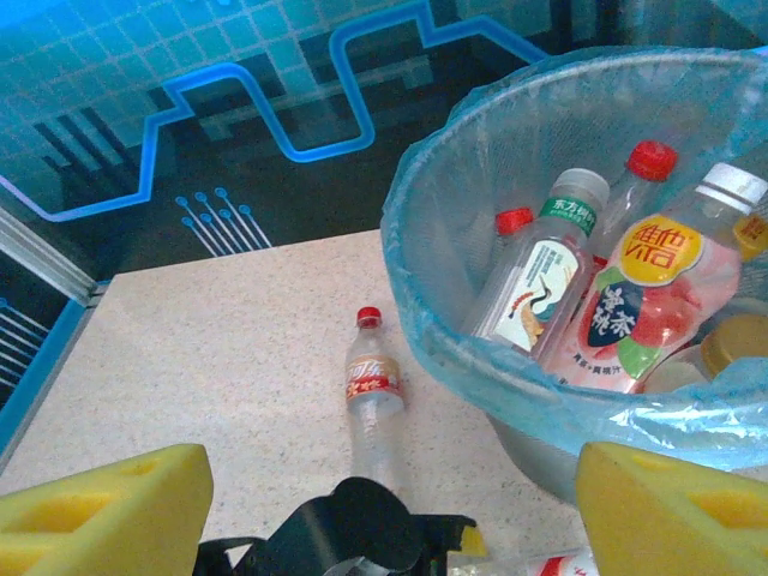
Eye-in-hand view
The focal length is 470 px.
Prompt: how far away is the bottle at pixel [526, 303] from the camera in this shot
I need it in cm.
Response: Depth: 30.4 centimeters.

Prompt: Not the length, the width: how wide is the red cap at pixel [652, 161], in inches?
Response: Approximately 1.2 inches.

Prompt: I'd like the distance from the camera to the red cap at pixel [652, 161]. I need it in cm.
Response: It's about 33.4 centimeters away.

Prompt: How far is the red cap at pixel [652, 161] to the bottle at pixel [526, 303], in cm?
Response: Roughly 14.6 centimeters in a straight line.

